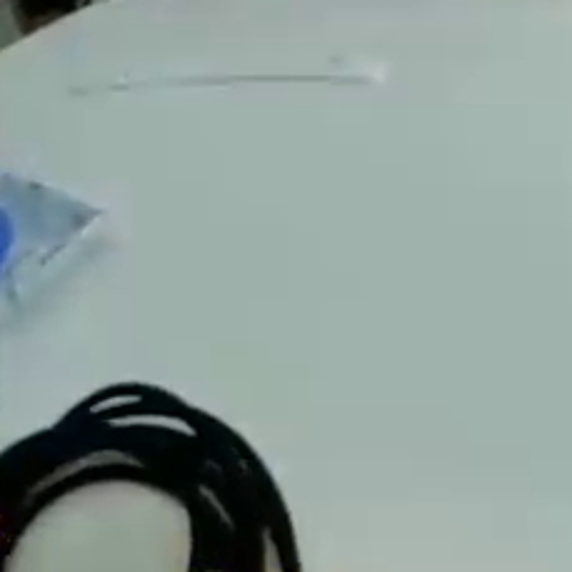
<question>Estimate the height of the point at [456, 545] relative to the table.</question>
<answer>0.0 cm</answer>
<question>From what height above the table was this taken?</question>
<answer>13.7 cm</answer>
